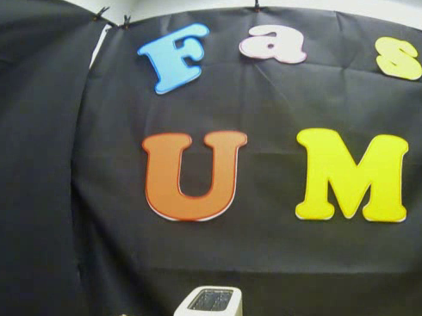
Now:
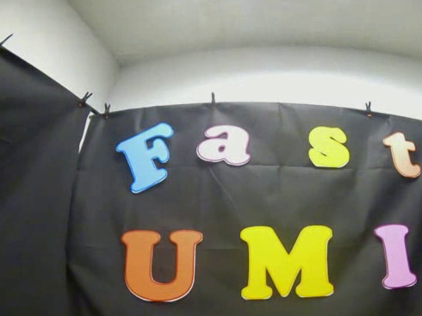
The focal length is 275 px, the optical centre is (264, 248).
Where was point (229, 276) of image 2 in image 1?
[281, 189]
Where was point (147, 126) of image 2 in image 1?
[176, 28]
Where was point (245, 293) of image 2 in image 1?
[301, 210]
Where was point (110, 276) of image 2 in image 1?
[127, 192]
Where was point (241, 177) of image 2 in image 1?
[296, 75]
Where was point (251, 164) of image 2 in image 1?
[308, 63]
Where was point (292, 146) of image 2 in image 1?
[356, 51]
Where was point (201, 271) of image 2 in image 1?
[245, 181]
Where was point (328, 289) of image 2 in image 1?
[400, 214]
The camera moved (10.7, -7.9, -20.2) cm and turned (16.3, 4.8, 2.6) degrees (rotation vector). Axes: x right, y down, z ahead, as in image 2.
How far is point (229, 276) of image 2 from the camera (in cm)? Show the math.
Same point in image 1: (281, 189)
Lens distortion: too large to triangulate
Depth by eye: about 98.1 cm
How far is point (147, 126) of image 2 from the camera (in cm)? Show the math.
Same point in image 1: (176, 28)
Lens distortion: too large to triangulate
Depth by eye: about 110.9 cm
